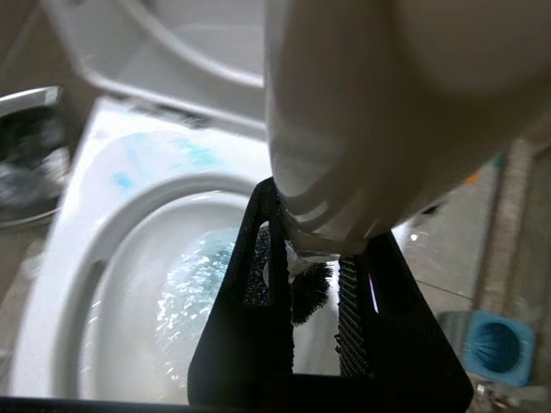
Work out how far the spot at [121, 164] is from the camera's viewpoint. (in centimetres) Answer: That's 46.4 centimetres.
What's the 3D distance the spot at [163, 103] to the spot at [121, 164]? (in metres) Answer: Looks like 0.089 metres.
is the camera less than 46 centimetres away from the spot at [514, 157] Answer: no
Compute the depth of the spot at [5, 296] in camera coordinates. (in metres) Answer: 0.846 metres from the camera.
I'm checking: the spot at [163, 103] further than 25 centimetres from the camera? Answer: yes
